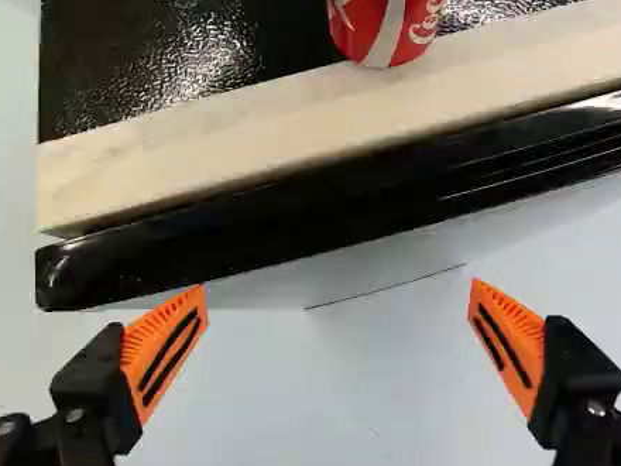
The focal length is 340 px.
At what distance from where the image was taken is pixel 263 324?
0.94 metres

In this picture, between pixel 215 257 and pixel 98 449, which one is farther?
pixel 215 257

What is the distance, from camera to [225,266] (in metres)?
0.17

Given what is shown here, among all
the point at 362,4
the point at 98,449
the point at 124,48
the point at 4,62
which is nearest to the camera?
the point at 98,449

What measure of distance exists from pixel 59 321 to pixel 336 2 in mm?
1194

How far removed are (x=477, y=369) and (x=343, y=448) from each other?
38.7cm

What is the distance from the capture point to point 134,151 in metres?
0.17

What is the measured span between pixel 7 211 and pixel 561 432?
57.76 inches

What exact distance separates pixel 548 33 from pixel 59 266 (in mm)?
268

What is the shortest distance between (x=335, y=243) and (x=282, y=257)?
0.090ft

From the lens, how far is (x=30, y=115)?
3.956ft

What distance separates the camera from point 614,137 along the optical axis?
0.16 metres

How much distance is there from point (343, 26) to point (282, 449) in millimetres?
958

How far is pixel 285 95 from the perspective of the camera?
17.1 centimetres

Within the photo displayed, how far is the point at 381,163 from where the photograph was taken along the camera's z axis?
163 millimetres

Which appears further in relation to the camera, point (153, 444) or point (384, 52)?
point (153, 444)

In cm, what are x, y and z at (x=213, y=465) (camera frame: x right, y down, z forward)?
(-23.7, 57.7, 88.2)

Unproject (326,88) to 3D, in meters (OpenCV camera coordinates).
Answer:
(0.009, -0.074, 0.169)

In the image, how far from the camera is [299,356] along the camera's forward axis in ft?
2.98

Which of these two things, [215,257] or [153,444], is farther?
[153,444]

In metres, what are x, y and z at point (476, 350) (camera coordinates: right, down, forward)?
(0.428, 0.304, 0.848)

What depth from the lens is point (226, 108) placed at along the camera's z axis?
0.569ft

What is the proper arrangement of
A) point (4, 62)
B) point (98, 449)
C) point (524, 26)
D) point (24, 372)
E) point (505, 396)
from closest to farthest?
point (98, 449)
point (524, 26)
point (505, 396)
point (24, 372)
point (4, 62)
